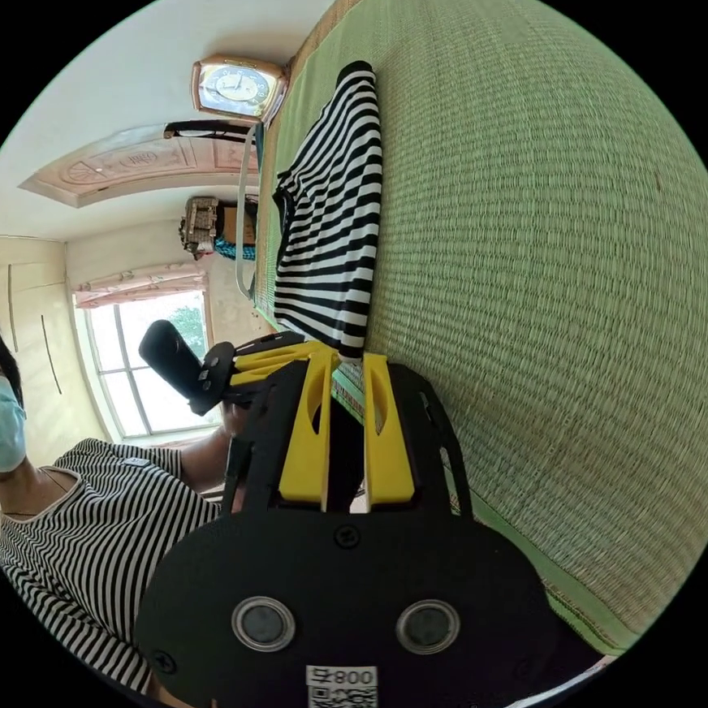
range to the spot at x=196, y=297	2.69 m
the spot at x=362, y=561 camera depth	0.04 m
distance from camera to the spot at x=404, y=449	0.07 m
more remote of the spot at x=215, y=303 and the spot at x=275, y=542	the spot at x=215, y=303
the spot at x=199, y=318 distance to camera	2.82 m
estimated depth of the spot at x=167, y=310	2.64 m
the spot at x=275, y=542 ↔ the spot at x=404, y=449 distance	0.05 m
